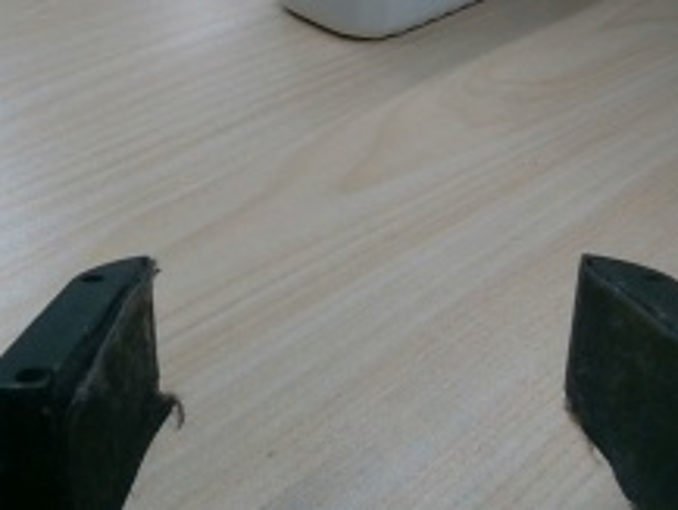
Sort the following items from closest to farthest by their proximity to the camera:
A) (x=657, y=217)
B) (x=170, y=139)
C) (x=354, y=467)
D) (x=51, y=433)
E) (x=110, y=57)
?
(x=51, y=433), (x=354, y=467), (x=657, y=217), (x=170, y=139), (x=110, y=57)

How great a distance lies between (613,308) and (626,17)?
25.2 cm

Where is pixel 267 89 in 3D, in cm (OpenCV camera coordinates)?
(-2.6, -6.0, 24.4)

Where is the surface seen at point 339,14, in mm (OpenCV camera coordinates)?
(0, -95, 267)

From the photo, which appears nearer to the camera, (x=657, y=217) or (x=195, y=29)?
(x=657, y=217)

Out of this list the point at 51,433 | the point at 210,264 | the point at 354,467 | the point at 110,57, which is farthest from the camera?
the point at 110,57

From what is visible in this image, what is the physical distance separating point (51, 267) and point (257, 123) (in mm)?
87

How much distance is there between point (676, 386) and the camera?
7.8cm

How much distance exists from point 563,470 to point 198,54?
8.04 inches

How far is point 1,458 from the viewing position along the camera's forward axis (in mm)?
64

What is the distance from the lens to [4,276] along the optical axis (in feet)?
0.542

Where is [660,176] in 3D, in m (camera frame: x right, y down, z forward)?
(0.098, -0.024, 0.210)

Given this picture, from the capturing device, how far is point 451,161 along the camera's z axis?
0.212m

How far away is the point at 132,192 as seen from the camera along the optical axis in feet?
0.638

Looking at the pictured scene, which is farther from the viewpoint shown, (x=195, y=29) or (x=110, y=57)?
(x=195, y=29)

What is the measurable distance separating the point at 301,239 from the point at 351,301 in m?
0.026

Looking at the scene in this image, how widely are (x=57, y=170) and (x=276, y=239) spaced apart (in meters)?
0.075

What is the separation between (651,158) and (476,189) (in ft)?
0.201

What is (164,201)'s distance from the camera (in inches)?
7.54

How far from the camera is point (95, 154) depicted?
0.209 m

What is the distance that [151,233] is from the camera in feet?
0.593

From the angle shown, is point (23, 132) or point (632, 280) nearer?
point (632, 280)

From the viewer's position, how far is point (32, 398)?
0.204ft
